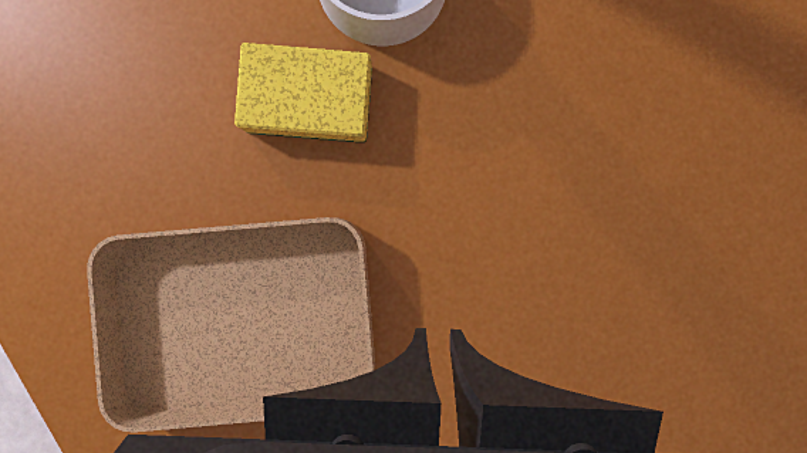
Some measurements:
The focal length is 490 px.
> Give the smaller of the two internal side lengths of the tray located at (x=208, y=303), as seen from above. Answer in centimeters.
14.4
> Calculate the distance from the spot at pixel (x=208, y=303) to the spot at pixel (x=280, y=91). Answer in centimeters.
18.3
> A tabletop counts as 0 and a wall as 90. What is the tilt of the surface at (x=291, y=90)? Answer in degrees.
0
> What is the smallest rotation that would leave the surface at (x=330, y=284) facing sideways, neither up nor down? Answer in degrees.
90
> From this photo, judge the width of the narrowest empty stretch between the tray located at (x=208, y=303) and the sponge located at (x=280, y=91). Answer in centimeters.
6.5
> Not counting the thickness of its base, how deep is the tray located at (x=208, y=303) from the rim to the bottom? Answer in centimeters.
3.2
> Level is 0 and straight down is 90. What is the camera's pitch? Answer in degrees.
89
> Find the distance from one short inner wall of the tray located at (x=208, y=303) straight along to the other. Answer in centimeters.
20.4
